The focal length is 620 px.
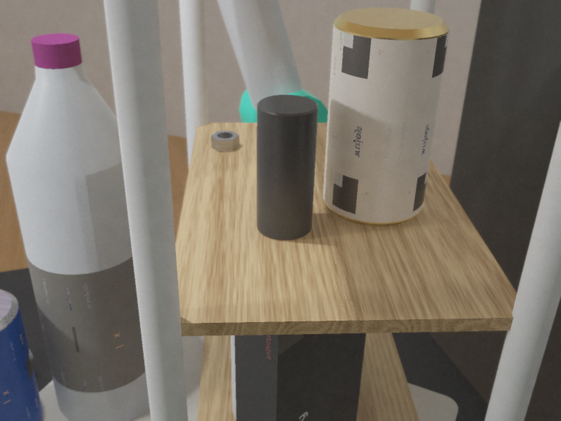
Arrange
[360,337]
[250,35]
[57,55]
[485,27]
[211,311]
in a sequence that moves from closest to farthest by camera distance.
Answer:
1. [211,311]
2. [57,55]
3. [360,337]
4. [250,35]
5. [485,27]

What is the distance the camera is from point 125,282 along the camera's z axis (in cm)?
46.5

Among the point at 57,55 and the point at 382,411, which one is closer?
the point at 57,55

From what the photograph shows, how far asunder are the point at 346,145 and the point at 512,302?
12.8cm

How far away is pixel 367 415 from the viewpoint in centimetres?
52.4

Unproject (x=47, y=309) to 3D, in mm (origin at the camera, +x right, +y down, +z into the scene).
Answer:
(-175, 74, 465)

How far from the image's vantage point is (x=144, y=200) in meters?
0.259

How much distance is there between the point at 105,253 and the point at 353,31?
234 millimetres

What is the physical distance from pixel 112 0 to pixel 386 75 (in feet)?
0.546

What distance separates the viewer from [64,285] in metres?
0.447

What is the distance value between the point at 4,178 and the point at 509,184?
2.315 meters

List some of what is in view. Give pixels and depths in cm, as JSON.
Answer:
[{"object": "bottle", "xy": [78, 238], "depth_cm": 42.8}, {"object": "can", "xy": [382, 112], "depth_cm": 34.9}]

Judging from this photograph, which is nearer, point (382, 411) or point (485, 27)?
point (382, 411)

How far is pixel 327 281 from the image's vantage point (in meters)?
0.336

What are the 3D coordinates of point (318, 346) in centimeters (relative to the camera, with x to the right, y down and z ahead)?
(2.5, 8.9, 40.3)

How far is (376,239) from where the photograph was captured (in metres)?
0.375

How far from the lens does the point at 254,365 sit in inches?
15.36

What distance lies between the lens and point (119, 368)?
494mm
